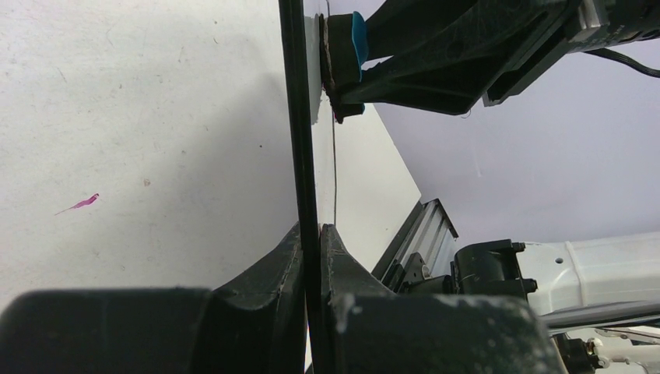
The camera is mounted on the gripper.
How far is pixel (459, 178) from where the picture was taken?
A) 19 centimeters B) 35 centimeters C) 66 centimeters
C
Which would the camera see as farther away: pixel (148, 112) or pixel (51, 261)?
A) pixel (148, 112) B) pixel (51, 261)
A
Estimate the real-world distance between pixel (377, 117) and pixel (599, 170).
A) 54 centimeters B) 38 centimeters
B
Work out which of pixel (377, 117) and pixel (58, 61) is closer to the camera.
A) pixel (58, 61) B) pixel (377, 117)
A
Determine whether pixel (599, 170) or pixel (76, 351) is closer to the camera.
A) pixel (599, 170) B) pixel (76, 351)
B
